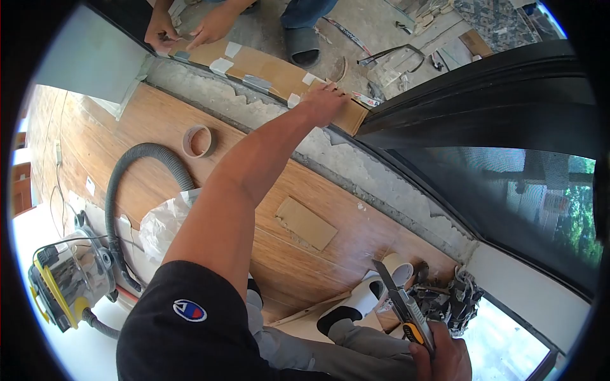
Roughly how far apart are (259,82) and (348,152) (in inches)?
12.35

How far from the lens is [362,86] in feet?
2.031

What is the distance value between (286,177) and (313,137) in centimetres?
13.8

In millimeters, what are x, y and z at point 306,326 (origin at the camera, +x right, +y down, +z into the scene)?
(-14, 432, 548)

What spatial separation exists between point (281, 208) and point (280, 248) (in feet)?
0.378

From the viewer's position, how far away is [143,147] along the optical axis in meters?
0.371

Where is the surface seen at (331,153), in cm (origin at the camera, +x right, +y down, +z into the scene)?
(5.7, -12.1, 53.6)

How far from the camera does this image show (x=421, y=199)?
0.605 meters

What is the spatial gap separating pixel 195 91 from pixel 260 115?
0.233 meters

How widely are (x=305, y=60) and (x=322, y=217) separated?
0.517m

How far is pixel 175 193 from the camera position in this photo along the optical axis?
0.442 metres

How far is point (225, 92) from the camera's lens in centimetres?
46.5

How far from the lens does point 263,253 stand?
515 millimetres

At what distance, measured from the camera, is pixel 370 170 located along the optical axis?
56.2 centimetres

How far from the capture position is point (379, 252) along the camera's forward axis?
57.3 centimetres

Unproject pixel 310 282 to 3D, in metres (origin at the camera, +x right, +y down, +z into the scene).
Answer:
(0.000, 0.260, 0.547)

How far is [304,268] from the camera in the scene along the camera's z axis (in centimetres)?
54.5
